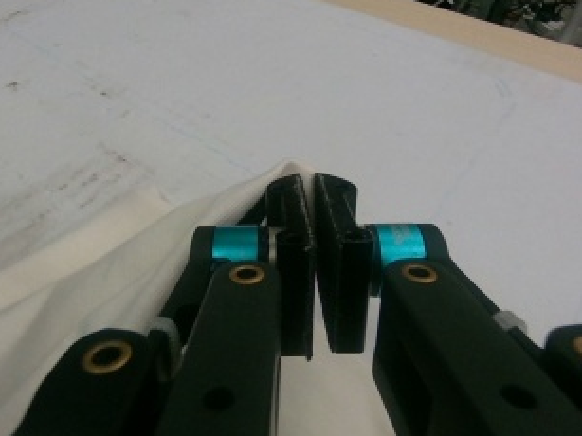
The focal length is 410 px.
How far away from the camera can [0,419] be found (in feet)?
0.461

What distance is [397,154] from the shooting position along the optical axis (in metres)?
0.242

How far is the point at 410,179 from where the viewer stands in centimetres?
22.9

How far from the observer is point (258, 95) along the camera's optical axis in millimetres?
279

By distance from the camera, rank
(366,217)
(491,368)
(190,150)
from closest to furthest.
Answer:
(491,368) < (366,217) < (190,150)

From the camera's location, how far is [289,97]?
277mm

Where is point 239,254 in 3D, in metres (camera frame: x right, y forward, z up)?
(-0.011, 0.085, -0.008)

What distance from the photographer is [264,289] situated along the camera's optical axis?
0.069m

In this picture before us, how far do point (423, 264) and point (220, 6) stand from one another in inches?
14.31

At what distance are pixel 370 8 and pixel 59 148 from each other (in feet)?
0.915

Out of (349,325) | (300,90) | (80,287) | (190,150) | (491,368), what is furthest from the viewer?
(300,90)

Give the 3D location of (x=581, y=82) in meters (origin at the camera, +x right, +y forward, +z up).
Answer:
(0.195, 0.287, 0.091)

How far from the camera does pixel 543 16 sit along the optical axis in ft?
4.993

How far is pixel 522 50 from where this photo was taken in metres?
0.315

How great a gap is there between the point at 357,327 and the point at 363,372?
0.086m

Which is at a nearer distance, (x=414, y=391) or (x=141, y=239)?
(x=414, y=391)

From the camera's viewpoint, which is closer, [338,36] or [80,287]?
[80,287]

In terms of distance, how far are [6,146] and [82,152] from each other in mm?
52

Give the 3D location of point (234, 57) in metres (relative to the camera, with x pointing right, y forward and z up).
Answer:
(-0.044, 0.311, 0.122)

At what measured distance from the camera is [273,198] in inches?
4.01

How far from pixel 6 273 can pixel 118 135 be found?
10.7 cm

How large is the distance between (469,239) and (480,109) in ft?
0.355

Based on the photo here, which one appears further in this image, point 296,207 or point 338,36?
point 338,36
